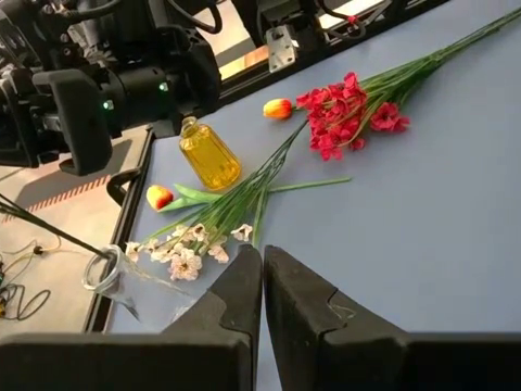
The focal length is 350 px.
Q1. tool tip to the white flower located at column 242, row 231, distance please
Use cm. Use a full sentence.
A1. The straight-line distance between the gripper tips and the white flower located at column 242, row 231 is 33.9cm.

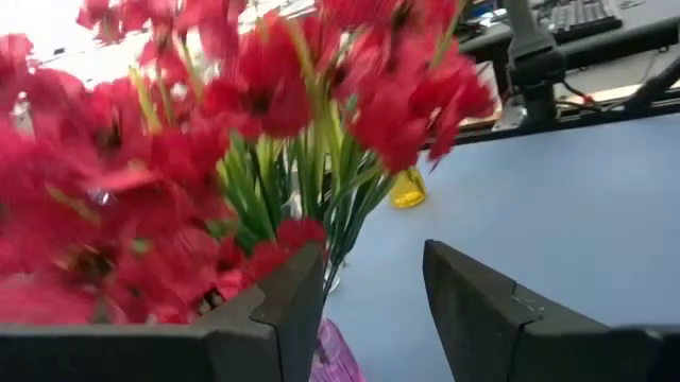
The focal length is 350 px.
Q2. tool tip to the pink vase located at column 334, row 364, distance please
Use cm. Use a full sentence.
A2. The straight-line distance between the gripper tips and the pink vase located at column 334, row 364 is 22.6cm.

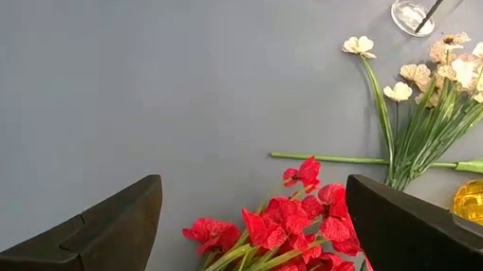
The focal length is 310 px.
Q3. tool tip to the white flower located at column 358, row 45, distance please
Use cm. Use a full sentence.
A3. The straight-line distance between the gripper tips and the white flower located at column 358, row 45 is 27.6cm.

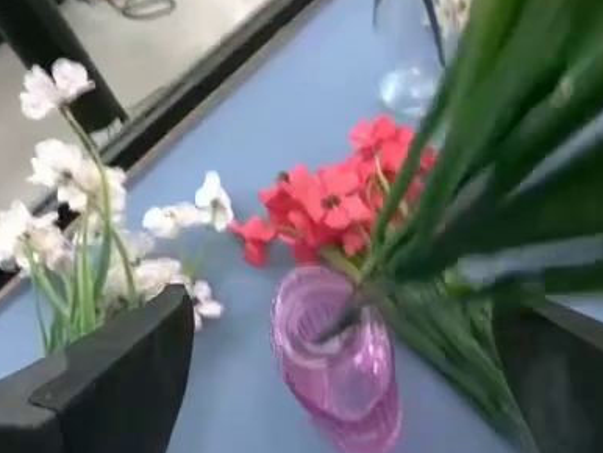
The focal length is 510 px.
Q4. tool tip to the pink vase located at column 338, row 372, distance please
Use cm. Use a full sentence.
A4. The straight-line distance between the gripper tips and the pink vase located at column 338, row 372 is 7.8cm.

